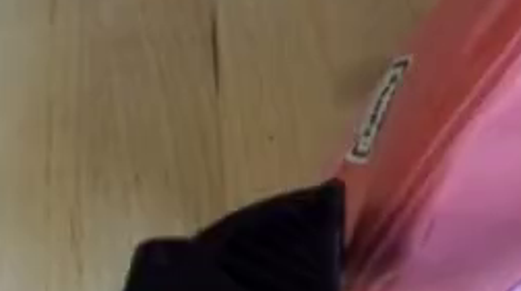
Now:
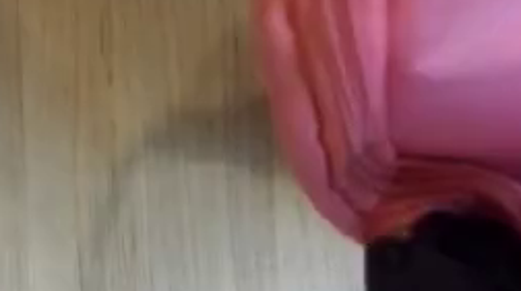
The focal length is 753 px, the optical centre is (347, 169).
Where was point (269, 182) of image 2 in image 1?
out of view
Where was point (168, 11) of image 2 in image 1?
[134, 204]
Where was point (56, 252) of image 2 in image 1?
out of view
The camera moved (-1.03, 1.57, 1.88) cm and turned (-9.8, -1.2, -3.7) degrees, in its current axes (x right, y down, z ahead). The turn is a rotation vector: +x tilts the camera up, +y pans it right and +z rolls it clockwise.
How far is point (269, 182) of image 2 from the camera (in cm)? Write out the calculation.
Match in image 1: out of view, so can't triangulate
Estimated depth ≈ 26.3 cm
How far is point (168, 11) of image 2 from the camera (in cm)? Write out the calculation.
Match in image 1: (134, 204)
Lens distortion: small
With the camera's turn undone = (134, 204) rotated by (9.8, 1.2, 3.7) degrees = (152, 62)
Shift in y = 62 - 11 = 51 px
Pixels from centre = 62 - 169 = -107 px
Depth = (focal length * move down - pixels from centre * move ahead) / shift = (753 * 1.57 - (-107) * 1.88) / 51 = (1182.21 - (-201.16)) / 51 = 1383.37 / 51 = 27.1 cm
